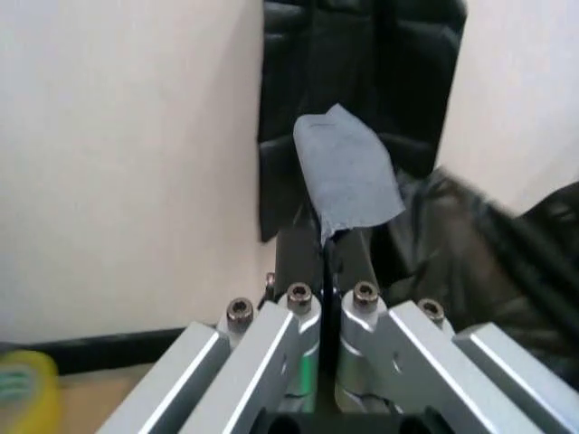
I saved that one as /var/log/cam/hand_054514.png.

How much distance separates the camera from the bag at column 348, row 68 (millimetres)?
approx. 396 millimetres
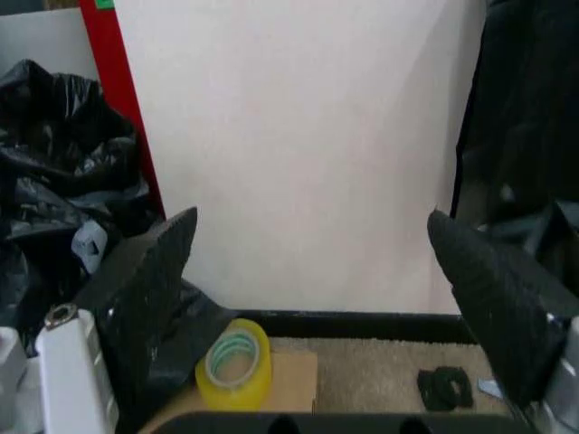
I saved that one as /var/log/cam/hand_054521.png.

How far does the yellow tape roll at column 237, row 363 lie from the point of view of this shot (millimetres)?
approx. 497 millimetres
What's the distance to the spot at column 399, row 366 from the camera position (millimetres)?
approx. 549 millimetres
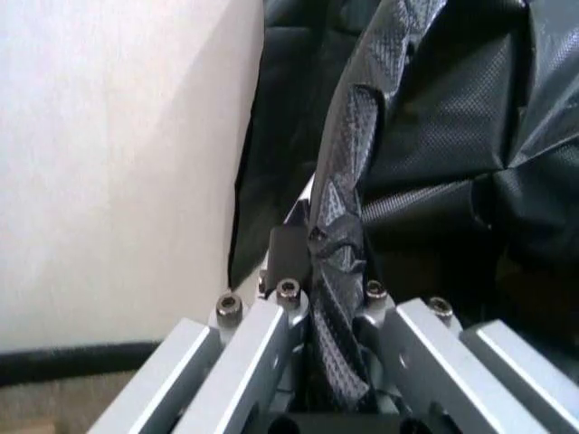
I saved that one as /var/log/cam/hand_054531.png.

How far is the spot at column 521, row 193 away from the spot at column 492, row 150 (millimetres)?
approx. 26 millimetres
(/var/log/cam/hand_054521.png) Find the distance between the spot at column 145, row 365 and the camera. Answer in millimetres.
approx. 84 millimetres
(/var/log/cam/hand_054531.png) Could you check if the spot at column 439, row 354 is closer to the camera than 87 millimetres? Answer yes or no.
yes
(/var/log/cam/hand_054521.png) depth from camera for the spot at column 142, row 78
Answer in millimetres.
approx. 453 millimetres
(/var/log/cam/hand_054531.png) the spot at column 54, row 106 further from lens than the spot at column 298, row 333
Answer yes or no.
yes
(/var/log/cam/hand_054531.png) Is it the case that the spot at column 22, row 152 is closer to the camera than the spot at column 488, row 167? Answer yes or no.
no
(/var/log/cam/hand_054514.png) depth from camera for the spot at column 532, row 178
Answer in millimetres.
approx. 585 millimetres
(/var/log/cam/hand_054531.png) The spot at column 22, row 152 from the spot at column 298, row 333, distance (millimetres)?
approx. 351 millimetres
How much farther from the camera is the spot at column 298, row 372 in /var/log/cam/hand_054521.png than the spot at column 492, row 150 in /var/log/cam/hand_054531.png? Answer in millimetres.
350 millimetres
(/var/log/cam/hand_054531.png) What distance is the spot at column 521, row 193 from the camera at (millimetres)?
approx. 151 millimetres
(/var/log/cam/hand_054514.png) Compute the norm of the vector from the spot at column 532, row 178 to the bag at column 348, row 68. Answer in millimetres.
approx. 456 millimetres
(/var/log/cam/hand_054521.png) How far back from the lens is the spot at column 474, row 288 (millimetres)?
approx. 95 millimetres
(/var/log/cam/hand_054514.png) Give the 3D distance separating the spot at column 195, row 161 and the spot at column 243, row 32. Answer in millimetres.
approx. 154 millimetres
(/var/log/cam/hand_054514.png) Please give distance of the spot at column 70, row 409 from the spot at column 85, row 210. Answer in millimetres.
approx. 206 millimetres
